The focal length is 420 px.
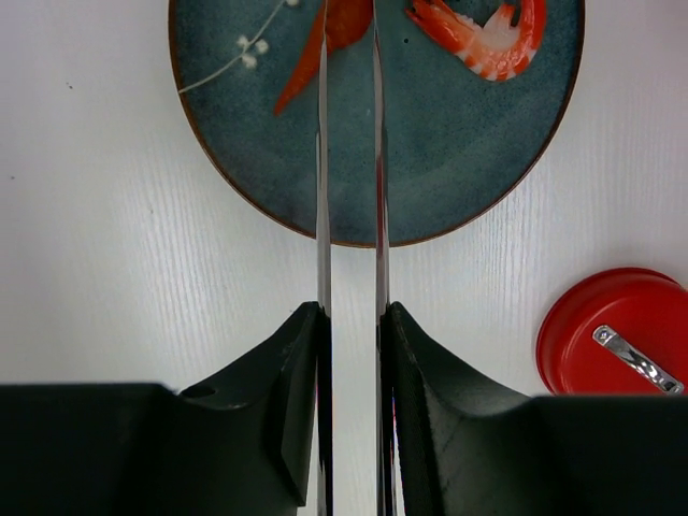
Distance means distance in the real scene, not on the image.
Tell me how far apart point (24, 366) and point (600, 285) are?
39.8 centimetres

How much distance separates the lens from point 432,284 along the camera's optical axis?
277 millimetres

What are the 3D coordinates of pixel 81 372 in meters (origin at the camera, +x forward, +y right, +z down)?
(0.297, -0.192, 0.081)

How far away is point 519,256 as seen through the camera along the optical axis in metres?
0.272

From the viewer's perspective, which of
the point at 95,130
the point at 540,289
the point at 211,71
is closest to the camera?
the point at 211,71

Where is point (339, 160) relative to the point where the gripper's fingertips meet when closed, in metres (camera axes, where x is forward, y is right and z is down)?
(0.096, -0.007, -0.076)

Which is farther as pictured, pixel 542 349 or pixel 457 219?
pixel 542 349

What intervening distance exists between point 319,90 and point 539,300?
7.65 inches

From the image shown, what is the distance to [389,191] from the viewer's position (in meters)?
0.247

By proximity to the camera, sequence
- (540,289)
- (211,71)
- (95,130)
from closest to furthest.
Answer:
(211,71)
(95,130)
(540,289)

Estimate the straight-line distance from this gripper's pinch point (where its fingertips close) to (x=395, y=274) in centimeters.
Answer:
13.0

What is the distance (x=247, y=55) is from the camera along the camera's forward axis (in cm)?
22.8

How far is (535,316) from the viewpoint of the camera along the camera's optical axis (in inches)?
11.18

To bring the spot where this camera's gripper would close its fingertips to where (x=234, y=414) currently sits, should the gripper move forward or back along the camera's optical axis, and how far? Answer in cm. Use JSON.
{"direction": "back", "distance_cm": 10.8}

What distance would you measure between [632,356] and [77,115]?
1.201 feet

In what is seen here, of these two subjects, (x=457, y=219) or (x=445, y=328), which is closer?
(x=457, y=219)

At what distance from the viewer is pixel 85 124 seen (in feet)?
0.816

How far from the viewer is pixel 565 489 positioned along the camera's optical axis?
0.096ft

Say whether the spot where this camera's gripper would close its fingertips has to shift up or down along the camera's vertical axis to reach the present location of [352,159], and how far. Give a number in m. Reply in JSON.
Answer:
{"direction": "up", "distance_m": 0.077}

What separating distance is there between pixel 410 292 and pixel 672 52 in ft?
0.676

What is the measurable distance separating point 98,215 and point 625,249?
34.0 cm

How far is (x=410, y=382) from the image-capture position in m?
0.080

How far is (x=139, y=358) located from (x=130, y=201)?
4.38 inches

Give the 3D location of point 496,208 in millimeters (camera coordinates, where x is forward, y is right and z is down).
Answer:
(263, 92, -32)

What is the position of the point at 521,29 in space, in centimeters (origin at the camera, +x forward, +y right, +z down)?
(21.5, 8.9, -11.8)

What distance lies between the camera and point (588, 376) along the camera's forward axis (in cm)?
27.1

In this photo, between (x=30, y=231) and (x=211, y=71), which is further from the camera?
(x=30, y=231)
